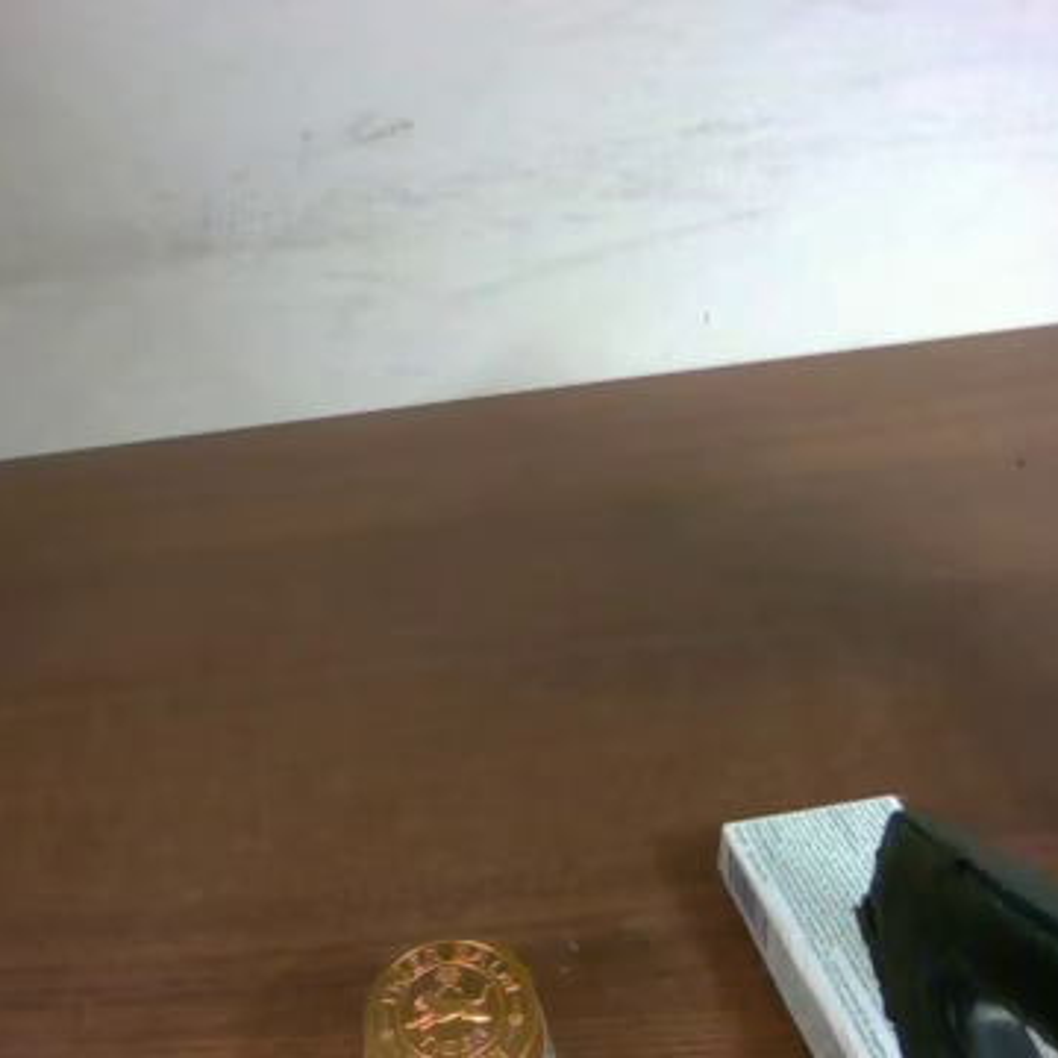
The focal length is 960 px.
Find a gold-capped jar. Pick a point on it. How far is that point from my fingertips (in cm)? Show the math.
Where the fingertips would meet: pixel (409, 869), depth: about 9.5 cm
Gold-capped jar: pixel (451, 997), depth: about 20.7 cm
Ahead = object depth - fingertip depth = 20.7 - 9.5 = 11.2 cm
Right of the fingertips: about 0.8 cm
Down from the fingertips: about 6.8 cm
Straight-line distance = sqrt(ahead^2 + right^2 + down^2) = sqrt(11.2^2 + 0.8^2 + 6.8^2) = 13.1 cm
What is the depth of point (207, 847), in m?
0.324
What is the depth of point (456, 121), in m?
0.535
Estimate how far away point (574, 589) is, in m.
0.423
